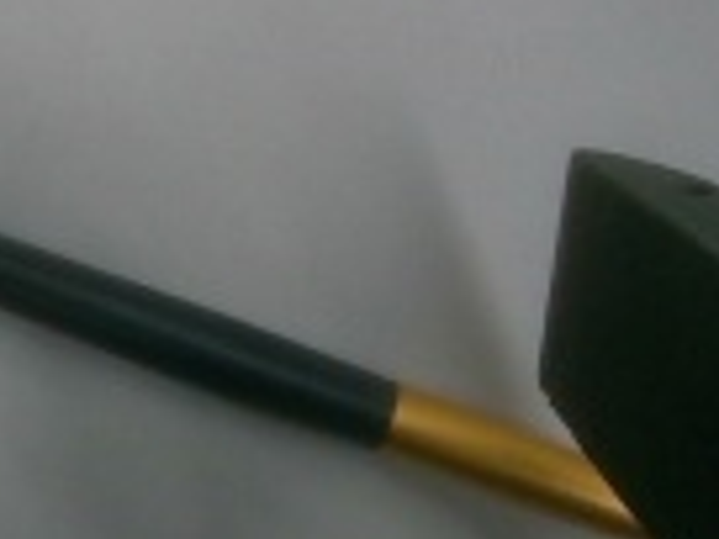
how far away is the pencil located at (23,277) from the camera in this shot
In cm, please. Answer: 12.4 centimeters
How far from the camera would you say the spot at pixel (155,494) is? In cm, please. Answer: 13.0 centimeters
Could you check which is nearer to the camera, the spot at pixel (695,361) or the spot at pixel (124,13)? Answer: The spot at pixel (695,361)
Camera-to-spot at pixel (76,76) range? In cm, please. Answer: 12.8 centimeters
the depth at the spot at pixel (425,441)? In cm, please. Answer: 13.1 centimeters
